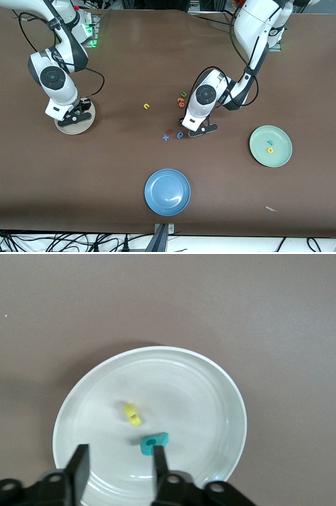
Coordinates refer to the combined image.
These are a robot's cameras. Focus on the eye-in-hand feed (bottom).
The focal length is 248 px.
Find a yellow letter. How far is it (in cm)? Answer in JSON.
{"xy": [132, 414], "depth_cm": 25.6}
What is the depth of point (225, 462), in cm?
27.8
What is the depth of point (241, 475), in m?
0.308
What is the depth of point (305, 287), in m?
0.256
